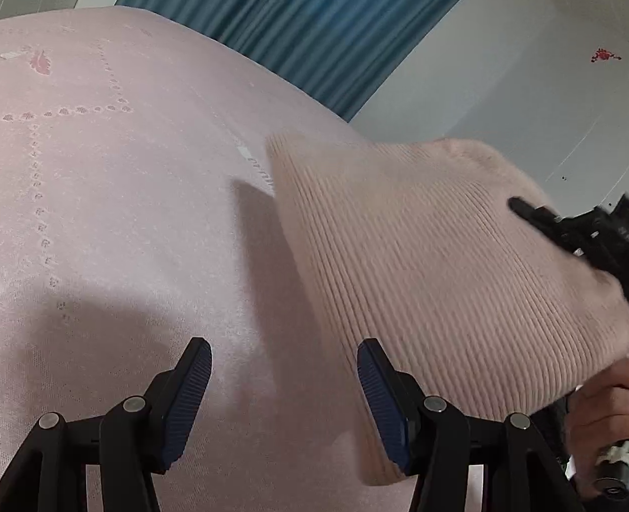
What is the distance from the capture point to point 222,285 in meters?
0.246

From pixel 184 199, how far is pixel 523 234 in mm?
304

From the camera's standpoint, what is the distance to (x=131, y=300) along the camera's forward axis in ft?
0.588

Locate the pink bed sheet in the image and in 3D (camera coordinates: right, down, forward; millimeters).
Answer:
(64, 218), at (-186, -30, 175)

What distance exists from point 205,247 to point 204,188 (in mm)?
93

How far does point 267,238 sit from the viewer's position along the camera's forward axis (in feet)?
1.110

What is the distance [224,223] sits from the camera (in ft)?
0.995

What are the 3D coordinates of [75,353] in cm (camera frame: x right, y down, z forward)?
(-13.4, 5.5, 13.0)

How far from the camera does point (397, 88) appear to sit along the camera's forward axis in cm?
203.8

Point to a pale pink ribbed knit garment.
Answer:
[430,278]

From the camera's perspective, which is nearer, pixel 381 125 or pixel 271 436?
pixel 271 436

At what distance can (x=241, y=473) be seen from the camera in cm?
14.7

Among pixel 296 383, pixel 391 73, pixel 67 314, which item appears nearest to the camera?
pixel 67 314

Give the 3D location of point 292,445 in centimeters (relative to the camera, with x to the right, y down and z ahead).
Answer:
(-1.3, 13.0, 18.4)

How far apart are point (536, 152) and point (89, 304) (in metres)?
2.690

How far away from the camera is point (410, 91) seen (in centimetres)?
206.2

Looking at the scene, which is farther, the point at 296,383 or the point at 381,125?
the point at 381,125

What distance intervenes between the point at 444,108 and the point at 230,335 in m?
2.601

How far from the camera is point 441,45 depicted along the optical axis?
5.926 feet
